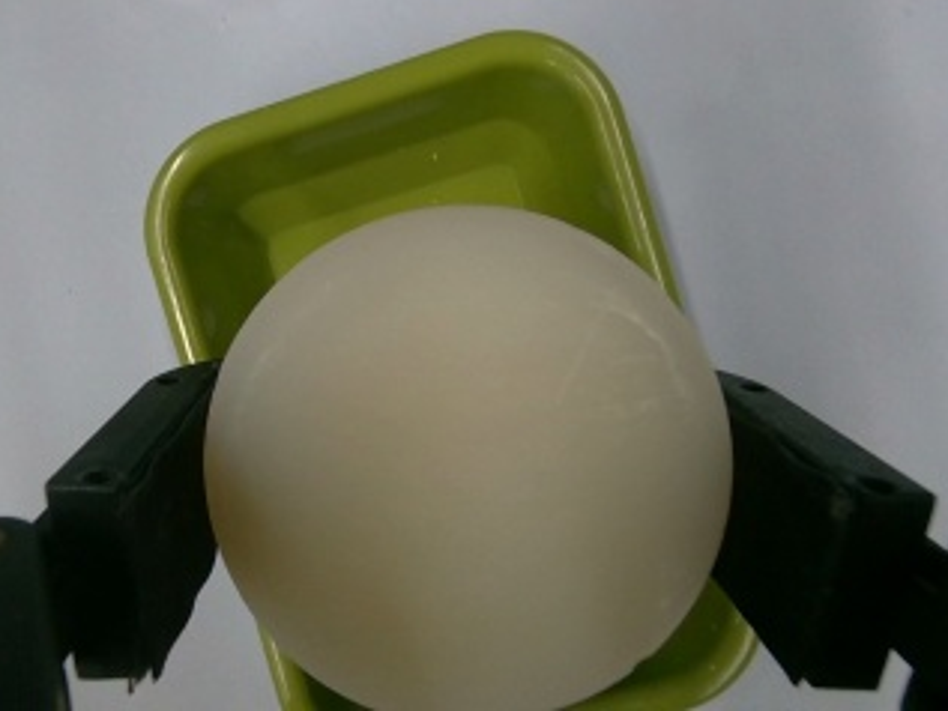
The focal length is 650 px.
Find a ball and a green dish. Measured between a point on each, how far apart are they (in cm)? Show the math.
Ball: pixel (468, 434), depth ≈ 7.2 cm
Green dish: pixel (485, 120), depth ≈ 13.4 cm
Gap across the image ≈ 5.8 cm
Depth gap = 13.4 − 7.2 = 6.2 cm
Distance = √(gap across the image² + depth gap²) = √(5.8² + 6.2²) = 8.5 cm
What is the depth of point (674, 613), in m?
0.077
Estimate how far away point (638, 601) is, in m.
0.076
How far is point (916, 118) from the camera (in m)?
0.147
